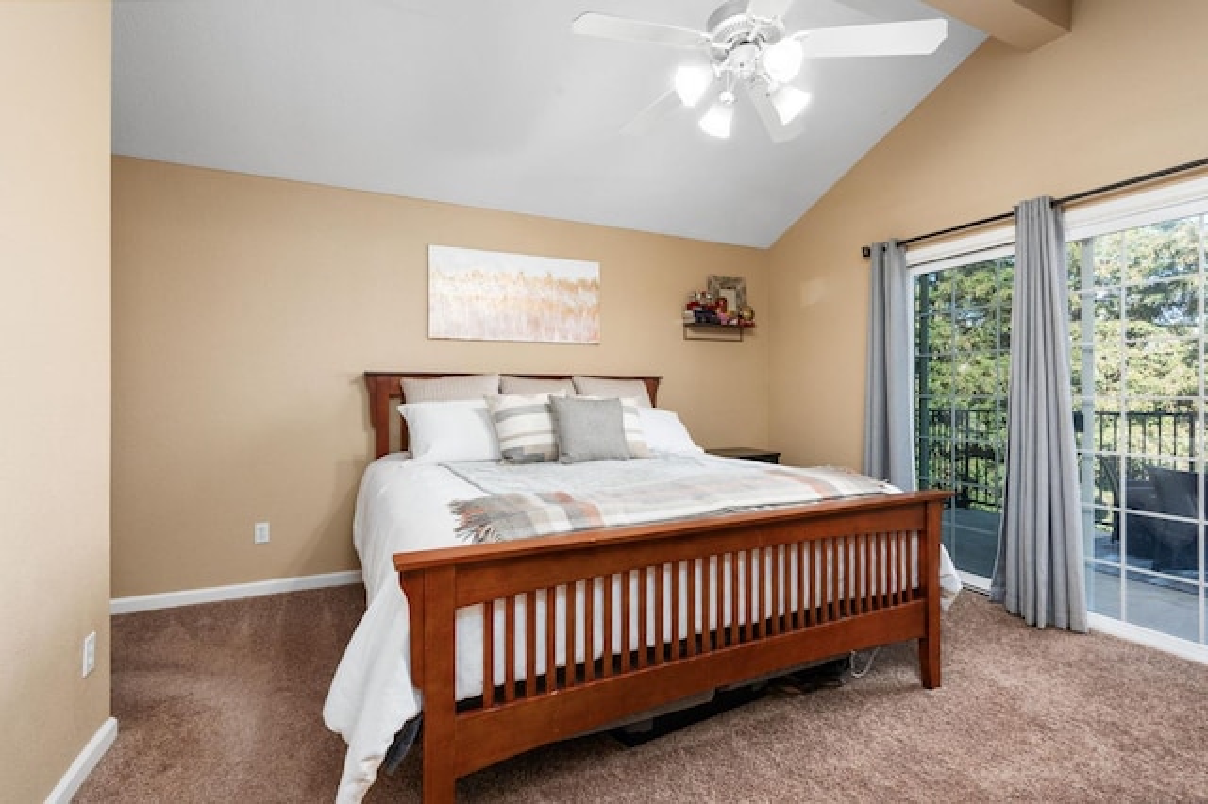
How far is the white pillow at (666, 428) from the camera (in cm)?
333.2
